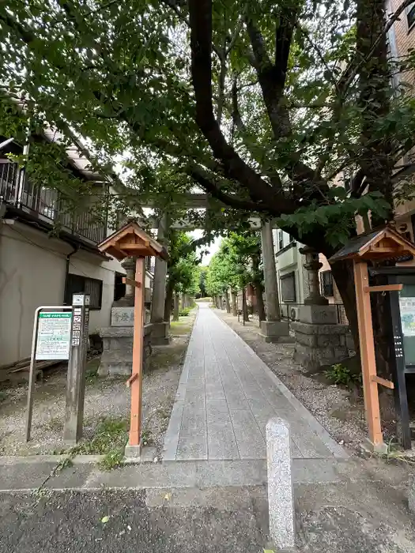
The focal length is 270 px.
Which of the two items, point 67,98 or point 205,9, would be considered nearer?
point 205,9

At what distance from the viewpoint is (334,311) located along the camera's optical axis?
22.5 feet

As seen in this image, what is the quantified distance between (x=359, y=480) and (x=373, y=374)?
1170 millimetres

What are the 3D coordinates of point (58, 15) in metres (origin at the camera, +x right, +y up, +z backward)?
(-1.91, 3.36, -3.53)

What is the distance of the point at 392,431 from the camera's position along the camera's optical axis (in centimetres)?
361

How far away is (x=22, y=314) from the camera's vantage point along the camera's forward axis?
639 centimetres

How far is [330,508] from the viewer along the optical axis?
94.0 inches

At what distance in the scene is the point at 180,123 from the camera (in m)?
4.24

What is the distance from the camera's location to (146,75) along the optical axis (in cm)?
382

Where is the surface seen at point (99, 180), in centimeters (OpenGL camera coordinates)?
(-388, 346, -991)

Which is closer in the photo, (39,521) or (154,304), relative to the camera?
(39,521)

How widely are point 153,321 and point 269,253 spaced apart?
18.1 feet

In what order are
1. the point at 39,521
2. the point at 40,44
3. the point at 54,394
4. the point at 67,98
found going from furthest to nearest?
the point at 54,394 → the point at 67,98 → the point at 40,44 → the point at 39,521

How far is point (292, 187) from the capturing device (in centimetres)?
484

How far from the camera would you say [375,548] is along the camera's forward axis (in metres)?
2.00

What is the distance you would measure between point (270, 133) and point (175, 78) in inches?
106

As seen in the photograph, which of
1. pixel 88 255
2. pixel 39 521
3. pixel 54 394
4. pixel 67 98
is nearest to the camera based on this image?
pixel 39 521

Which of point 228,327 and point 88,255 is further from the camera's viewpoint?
point 228,327

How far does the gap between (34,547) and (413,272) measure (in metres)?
4.64

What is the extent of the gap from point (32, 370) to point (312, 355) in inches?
231

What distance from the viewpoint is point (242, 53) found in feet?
16.6

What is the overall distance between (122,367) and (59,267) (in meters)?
3.69

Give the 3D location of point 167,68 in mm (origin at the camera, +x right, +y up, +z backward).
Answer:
(-694, 3587, -4730)
